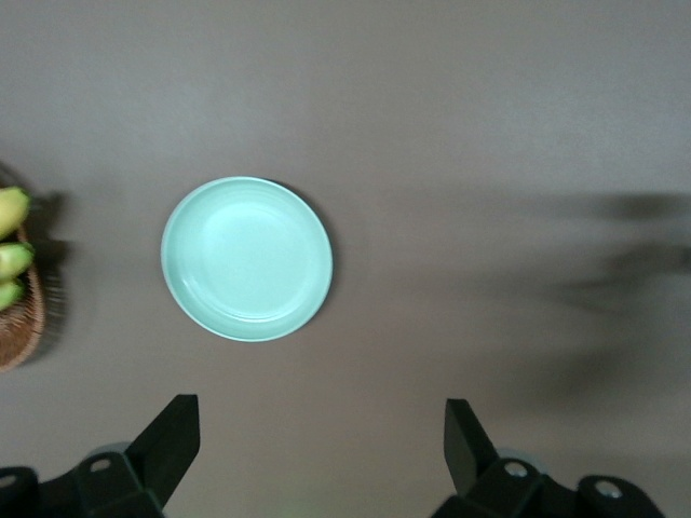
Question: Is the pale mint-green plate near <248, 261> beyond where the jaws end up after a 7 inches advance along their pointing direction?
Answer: Yep.

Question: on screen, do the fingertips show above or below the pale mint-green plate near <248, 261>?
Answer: Below.

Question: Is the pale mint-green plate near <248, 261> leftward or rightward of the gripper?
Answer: Left.

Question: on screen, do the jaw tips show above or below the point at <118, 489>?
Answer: Above.

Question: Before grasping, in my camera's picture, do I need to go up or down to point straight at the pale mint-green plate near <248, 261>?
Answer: Up.

